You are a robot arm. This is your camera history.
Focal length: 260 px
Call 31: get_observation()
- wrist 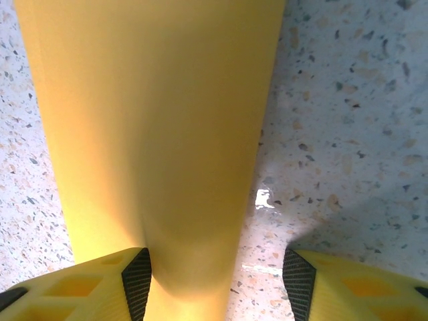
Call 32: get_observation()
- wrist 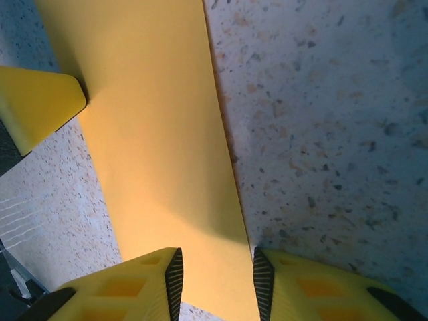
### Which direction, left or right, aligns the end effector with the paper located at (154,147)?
left

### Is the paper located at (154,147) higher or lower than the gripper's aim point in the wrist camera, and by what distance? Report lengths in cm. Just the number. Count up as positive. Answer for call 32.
3.0

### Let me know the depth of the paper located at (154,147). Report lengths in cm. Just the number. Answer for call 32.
10.8

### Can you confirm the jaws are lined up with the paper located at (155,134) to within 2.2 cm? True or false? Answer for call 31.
False

